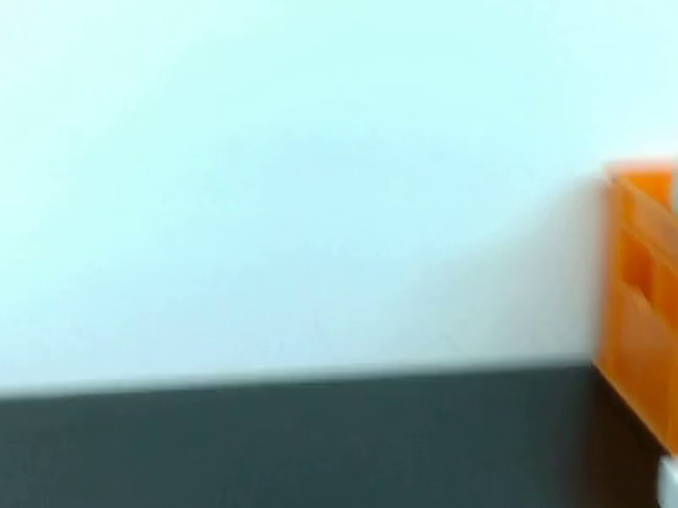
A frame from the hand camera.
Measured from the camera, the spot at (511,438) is 58.9 cm away.
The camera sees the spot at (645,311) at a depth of 59.6 cm.
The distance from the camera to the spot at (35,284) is 61.0 cm.
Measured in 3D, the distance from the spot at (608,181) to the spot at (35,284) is 35.7 cm.
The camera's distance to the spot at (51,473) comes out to 55.7 cm.
